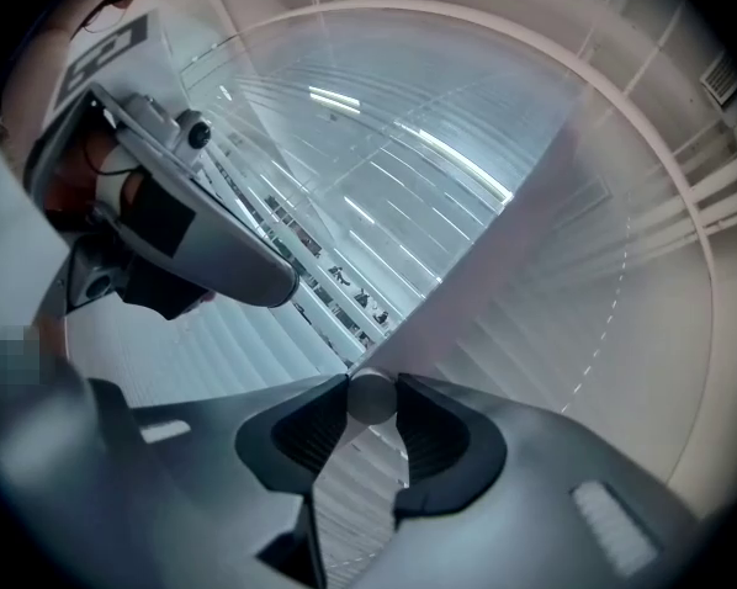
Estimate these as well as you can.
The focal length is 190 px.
The estimated depth of point [393, 341] from the camera is 117mm.
The direct distance between point [486, 338] and point [394, 197] works out to 150mm.
Point [486, 338] sits 136mm from the camera.
Point [404, 175] lies at roughly 167mm from the camera.
